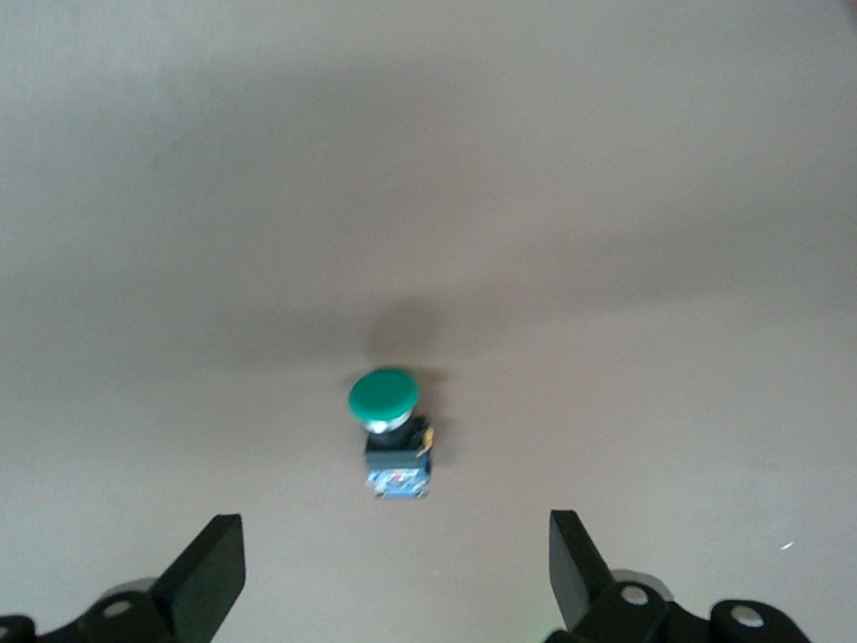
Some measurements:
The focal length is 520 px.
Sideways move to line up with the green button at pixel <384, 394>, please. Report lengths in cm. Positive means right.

-1.6

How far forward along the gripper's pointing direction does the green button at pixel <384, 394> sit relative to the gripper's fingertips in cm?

11.9

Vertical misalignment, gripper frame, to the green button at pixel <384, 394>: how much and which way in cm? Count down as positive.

-1.5

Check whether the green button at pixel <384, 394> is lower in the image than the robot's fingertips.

no

